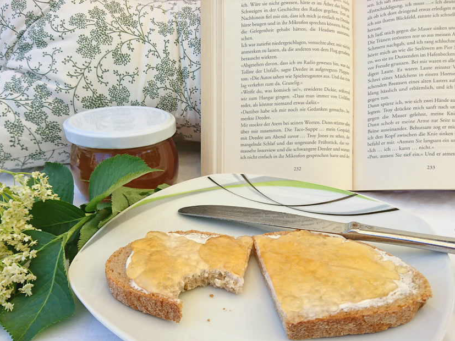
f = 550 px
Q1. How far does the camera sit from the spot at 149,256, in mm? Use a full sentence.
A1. From the viewpoint of this photo, the spot at 149,256 is 319 millimeters away.

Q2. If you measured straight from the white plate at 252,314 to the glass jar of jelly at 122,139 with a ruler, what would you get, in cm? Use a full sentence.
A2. Going straight from the white plate at 252,314 to the glass jar of jelly at 122,139 covers 16.9 centimeters.

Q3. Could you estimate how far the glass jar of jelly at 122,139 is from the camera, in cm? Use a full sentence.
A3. The range from the camera to the glass jar of jelly at 122,139 is 39.5 centimeters.

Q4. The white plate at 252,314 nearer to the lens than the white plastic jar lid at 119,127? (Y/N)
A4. Y.

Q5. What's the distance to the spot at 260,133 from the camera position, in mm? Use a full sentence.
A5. Relative to the camera, the spot at 260,133 sits at a depth of 460 millimeters.

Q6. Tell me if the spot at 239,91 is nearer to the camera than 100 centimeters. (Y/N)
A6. Y.

